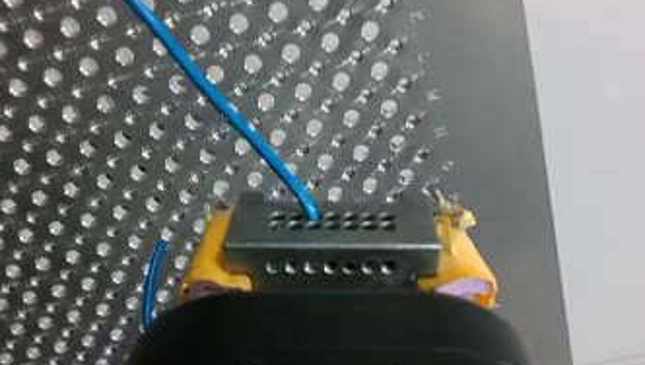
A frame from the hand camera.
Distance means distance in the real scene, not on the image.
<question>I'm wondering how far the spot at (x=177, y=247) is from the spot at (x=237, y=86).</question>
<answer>roughly 105mm</answer>
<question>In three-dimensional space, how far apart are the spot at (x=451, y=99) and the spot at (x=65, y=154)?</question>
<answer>roughly 215mm</answer>
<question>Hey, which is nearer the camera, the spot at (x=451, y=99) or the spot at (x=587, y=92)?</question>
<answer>the spot at (x=451, y=99)</answer>
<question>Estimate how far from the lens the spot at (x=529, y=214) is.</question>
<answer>roughly 359mm</answer>
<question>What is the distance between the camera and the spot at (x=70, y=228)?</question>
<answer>roughly 341mm</answer>
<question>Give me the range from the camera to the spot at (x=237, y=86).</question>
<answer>roughly 330mm</answer>
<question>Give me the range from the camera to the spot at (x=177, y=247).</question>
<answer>roughly 355mm</answer>
